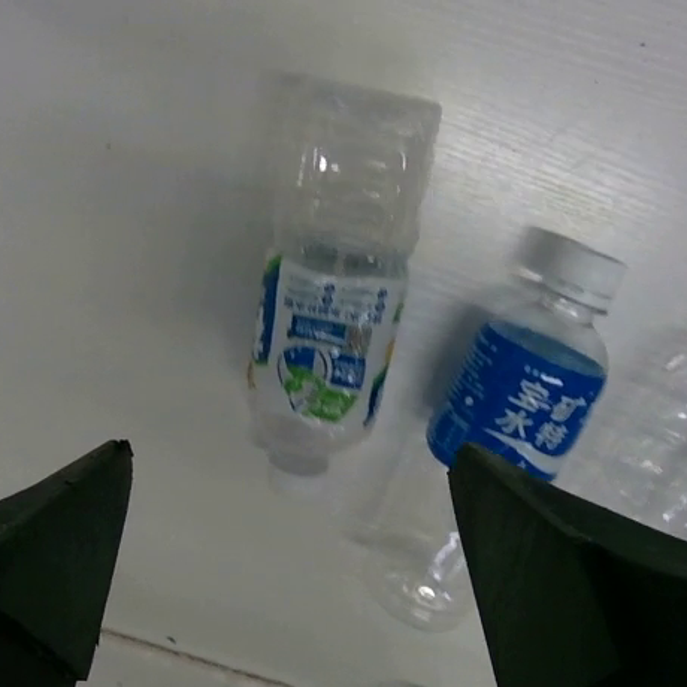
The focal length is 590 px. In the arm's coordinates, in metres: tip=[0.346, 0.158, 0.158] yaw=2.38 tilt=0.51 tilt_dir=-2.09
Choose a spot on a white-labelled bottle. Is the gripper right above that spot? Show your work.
White-labelled bottle: pixel (329, 320)
Where the gripper would land: (323, 329)
Offset right in the picture ≈ 0.002 m
Offset up in the picture ≈ 0.004 m
Picture right, in the arm's axes = (cos(yaw), sin(yaw)) = (cos(2.38), sin(2.38)) = (-0.724, 0.690)
Picture up, in the arm's axes = (-sin(yaw), cos(yaw)) = (-0.690, -0.724)
Move = offset right × picture right + offset up × picture up = 0.002 × (-0.724, 0.690) + 0.004 × (-0.690, -0.724) = (-0.004, -0.002) m
Target = tip + move = (0.346, 0.158) + (-0.004, -0.002) = (0.342, 0.156) m
Distance to move = √((-0.004)² + (-0.002)²) = 0.004 m
Lined up (within 0.02 m)? 0.004 < 0.02, so yes
